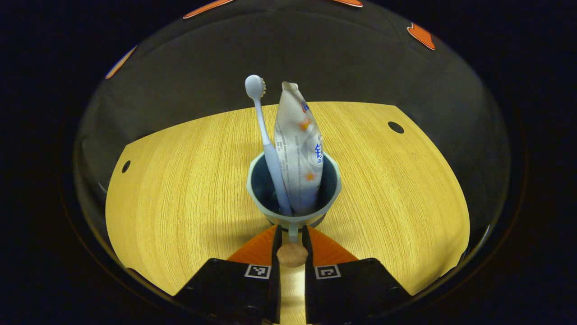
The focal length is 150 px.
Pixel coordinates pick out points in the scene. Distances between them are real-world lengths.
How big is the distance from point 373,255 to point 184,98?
0.62 m

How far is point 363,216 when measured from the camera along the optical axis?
228mm

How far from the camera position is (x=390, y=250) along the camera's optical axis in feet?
0.58

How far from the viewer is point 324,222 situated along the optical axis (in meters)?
0.23

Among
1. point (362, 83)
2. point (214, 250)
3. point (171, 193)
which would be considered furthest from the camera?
point (362, 83)

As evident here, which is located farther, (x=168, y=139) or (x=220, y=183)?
(x=168, y=139)

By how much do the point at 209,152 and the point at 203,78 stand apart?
0.23 m

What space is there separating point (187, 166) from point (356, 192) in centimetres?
40.8

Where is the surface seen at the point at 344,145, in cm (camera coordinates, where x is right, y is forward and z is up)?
(13.7, 33.2, 4.9)

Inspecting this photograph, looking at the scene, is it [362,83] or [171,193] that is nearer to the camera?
[171,193]

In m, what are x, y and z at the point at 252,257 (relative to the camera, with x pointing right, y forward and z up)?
(-0.024, 0.075, -0.073)

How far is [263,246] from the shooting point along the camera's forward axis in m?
0.09

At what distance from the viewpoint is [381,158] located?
0.31 metres

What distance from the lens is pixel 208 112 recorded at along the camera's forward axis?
37.0 centimetres

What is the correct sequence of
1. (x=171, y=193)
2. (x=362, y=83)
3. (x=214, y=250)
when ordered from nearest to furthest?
1. (x=214, y=250)
2. (x=171, y=193)
3. (x=362, y=83)

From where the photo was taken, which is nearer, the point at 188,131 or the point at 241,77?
the point at 241,77

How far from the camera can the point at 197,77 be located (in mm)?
249

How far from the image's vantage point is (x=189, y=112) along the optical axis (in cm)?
34.7

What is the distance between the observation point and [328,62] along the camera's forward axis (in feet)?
0.90

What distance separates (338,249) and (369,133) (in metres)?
0.37

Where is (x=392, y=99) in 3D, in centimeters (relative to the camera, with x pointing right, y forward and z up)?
(41.1, 40.8, 28.3)

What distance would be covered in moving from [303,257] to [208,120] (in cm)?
47.8

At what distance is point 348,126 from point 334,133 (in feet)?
0.21
